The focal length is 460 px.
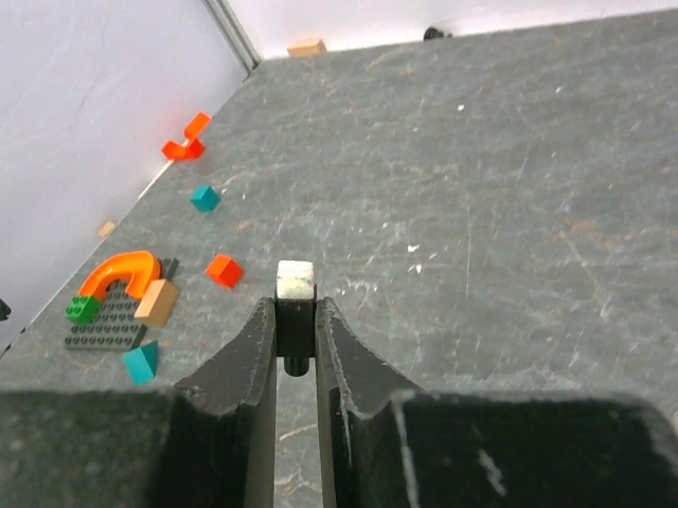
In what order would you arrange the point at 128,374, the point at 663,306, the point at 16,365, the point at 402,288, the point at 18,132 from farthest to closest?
the point at 18,132 > the point at 16,365 > the point at 128,374 > the point at 402,288 > the point at 663,306

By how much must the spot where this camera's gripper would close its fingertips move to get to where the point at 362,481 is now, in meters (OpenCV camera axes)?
(0.016, 0.011, -0.093)

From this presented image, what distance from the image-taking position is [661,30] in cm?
47.9

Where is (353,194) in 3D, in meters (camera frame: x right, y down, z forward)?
(0.015, -0.066, 0.512)

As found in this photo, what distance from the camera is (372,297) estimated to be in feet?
1.354

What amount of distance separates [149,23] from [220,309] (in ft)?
1.862

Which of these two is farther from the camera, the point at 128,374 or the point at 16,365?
the point at 16,365

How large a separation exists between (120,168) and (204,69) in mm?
256

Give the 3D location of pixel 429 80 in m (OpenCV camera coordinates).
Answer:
(0.114, -0.220, 0.591)

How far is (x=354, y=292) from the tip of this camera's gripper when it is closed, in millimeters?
278

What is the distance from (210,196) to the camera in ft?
1.987

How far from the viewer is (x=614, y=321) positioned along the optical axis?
0.321 m

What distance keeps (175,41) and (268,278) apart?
0.561 metres

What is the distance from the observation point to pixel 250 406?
0.217ft

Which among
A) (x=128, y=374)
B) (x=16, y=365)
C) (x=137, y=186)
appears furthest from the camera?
(x=137, y=186)

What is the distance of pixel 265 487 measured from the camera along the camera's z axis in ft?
0.270

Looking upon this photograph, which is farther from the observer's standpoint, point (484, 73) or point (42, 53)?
point (42, 53)

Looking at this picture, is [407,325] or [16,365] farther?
[16,365]

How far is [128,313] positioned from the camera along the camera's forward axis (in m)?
0.521

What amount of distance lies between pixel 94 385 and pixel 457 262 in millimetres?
406

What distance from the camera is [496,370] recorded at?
330 mm

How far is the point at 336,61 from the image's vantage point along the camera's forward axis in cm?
73.3

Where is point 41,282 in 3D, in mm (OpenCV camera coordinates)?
(-483, 46, 704)

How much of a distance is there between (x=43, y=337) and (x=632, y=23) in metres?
0.796

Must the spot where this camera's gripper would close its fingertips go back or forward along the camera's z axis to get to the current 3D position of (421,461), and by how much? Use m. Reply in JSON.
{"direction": "back", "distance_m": 0.116}

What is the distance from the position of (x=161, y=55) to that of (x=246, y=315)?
1.872 feet

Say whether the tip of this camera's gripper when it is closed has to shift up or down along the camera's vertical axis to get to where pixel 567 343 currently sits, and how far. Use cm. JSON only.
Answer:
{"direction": "down", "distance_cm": 4.4}
